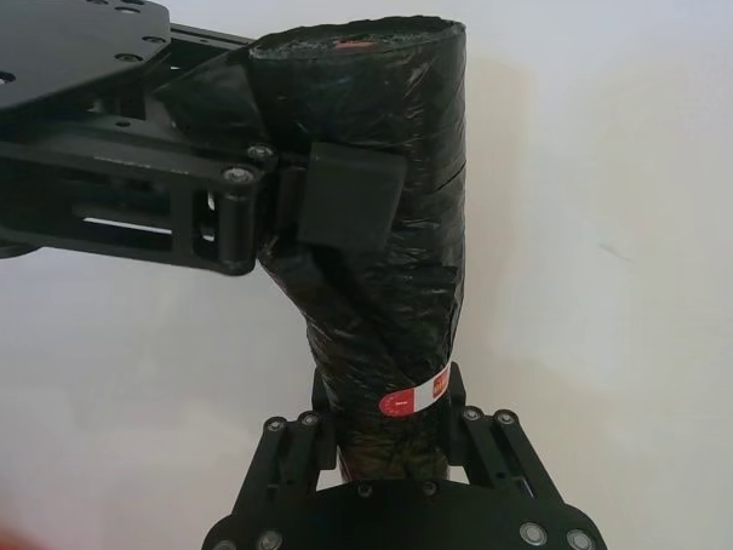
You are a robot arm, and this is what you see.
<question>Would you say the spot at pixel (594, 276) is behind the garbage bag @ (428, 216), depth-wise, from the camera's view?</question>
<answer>Yep.</answer>
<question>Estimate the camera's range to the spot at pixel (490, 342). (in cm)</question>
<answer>19.1cm.</answer>
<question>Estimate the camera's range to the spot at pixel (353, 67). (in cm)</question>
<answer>8.5cm.</answer>
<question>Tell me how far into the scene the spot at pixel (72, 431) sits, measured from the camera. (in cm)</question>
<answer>29.5cm.</answer>
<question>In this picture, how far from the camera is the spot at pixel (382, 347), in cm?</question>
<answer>12.8cm.</answer>
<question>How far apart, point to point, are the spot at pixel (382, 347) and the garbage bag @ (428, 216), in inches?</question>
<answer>1.5in.</answer>
